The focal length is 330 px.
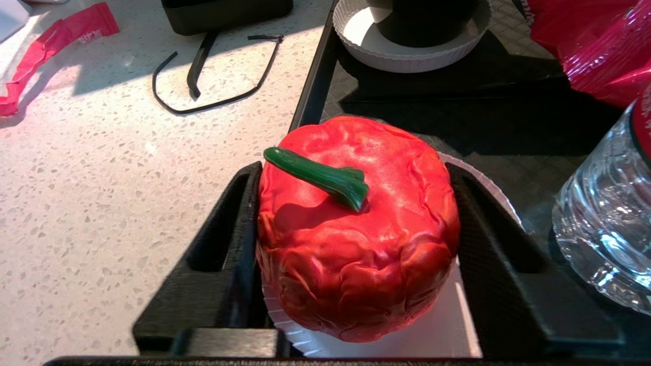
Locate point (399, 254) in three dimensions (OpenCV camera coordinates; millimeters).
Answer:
(18, 18, 80)

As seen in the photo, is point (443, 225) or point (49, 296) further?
point (49, 296)

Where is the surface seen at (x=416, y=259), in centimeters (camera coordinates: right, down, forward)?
(2.3, 2.0, 8.0)

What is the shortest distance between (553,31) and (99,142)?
27.8 centimetres

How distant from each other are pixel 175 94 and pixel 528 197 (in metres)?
0.24

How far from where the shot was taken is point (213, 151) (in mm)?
208

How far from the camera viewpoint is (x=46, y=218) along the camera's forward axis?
0.645 feet

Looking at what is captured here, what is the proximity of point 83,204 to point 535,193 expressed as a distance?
0.25 meters

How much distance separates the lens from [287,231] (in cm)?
8.7

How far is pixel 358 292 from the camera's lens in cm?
7.7

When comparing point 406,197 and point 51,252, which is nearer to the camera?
point 406,197

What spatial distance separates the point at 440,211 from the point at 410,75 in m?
0.14

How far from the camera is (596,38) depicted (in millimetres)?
142

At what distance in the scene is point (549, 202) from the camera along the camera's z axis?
0.15 m

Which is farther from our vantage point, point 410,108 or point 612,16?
point 410,108

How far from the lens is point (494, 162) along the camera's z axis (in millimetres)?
165

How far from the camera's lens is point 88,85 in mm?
264
